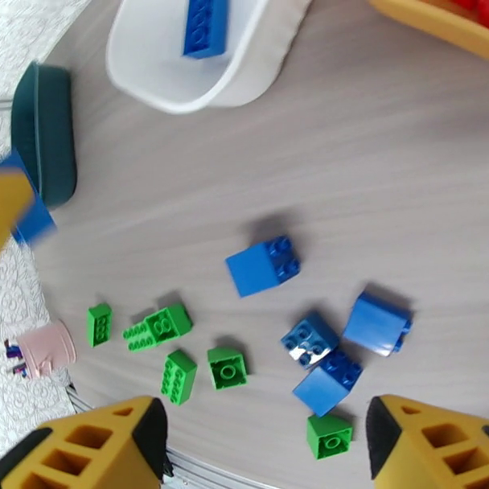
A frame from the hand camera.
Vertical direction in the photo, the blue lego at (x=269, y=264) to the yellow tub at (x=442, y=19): up.
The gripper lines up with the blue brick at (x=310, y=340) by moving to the right.
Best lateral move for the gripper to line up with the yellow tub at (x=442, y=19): right.
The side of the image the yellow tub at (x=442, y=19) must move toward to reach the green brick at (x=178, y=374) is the left.
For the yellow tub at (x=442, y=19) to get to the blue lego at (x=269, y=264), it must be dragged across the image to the left.
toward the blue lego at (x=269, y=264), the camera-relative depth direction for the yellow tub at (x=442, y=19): farther
